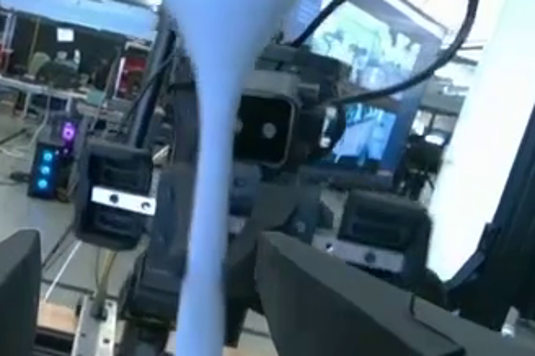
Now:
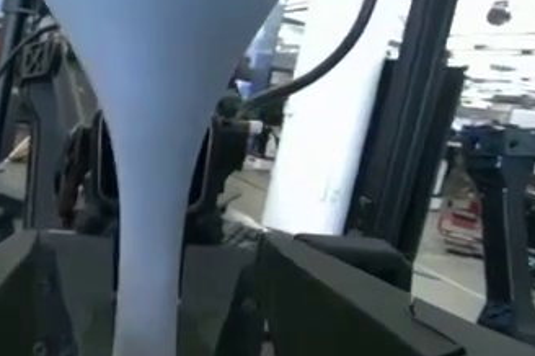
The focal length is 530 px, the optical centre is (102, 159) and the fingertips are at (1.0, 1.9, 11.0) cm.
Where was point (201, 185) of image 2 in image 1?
[284, 150]
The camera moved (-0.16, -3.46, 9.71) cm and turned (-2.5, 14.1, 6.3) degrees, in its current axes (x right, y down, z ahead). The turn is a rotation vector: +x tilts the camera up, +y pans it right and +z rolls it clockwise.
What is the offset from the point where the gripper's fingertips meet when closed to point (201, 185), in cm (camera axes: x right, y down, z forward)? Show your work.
In image 1: (284, 150)
Lens distortion: small
Without the rotation = (284, 150) rotated by (2.5, -14.1, -6.3) degrees = (144, 116)
Parallax in y = 116 − 185 = -69 px
Pixels from centre = 116 − 159 = -43 px
Depth = (focal length × move down − pixels from centre × move ahead) ÷ parallax = (530 × (-3.46) − (-43) × 9.71) ÷ (-69) = (-1833.8 − (-417.53)) ÷ (-69) = -1416.27 ÷ (-69) = 20.5 cm
Right of the camera = (x − centre x) × depth ÷ focal length = (201 − 102) × 20.5 ÷ 530 = 3.8 cm
Down from the camera = (y − centre y) × depth ÷ focal length = (185 − 159) × 20.5 ÷ 530 = 1.0 cm
From the fingertips = (right, down, depth) − fingertips = (3.8, 1.0, 20.5) − (1.0, 1.9, 11.0) = (2.8, -0.9, 9.5) cm
Between the fingers? no
